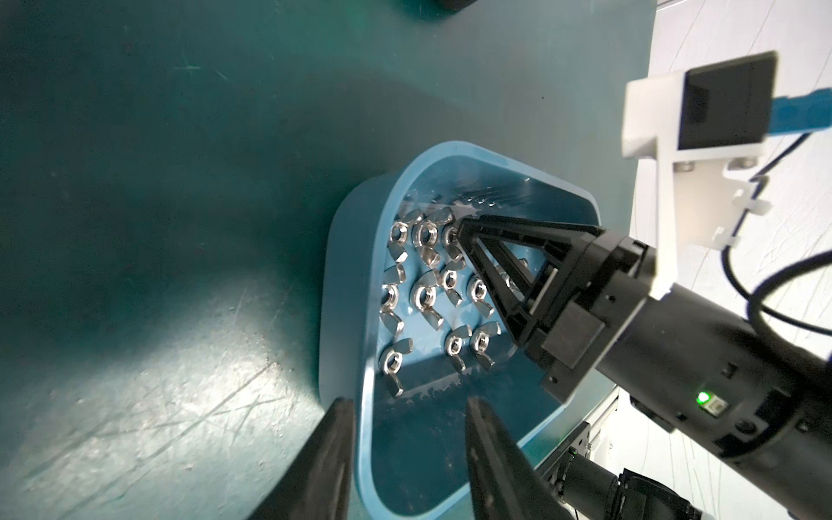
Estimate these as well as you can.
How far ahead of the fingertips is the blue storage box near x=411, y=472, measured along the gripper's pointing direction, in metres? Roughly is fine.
0.02
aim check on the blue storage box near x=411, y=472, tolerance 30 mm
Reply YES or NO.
NO.
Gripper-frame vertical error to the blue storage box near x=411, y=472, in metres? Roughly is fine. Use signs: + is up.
-0.07
